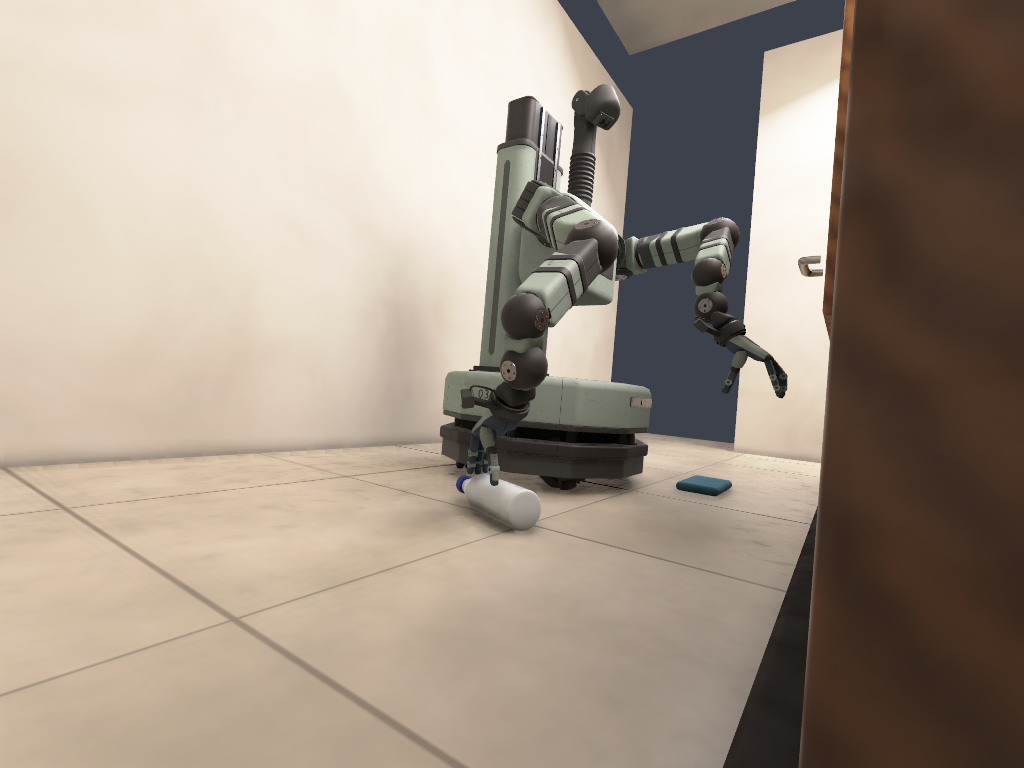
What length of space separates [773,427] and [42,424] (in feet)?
8.35

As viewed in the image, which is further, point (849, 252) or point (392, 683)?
point (392, 683)

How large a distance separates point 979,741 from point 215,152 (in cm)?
139.8

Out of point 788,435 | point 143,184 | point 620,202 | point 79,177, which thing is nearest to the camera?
point 79,177

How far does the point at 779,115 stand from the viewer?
7.889ft

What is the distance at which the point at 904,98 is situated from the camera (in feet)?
0.45

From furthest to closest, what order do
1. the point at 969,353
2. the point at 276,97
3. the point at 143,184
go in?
the point at 276,97
the point at 143,184
the point at 969,353

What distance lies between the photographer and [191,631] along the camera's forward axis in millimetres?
382

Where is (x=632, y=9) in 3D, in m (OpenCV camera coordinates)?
(0.661, -2.055, 2.706)

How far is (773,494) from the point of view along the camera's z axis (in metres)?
1.26

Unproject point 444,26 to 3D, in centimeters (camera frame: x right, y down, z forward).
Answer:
(-22.9, -121.1, 167.1)

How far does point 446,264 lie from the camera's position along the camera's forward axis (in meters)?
1.75

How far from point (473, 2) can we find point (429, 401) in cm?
144.9

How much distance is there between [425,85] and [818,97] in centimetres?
189.4

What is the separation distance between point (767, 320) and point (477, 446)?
6.759ft

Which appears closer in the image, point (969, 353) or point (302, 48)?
point (969, 353)

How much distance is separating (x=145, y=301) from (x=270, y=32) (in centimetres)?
72.3

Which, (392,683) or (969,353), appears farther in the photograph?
(392,683)

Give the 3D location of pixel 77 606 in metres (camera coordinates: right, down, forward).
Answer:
(-0.357, 0.183, 0.406)

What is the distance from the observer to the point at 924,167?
0.13 meters

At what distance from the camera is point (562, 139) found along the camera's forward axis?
235.9 centimetres

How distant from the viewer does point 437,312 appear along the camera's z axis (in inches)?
67.97

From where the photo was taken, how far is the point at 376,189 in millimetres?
1479
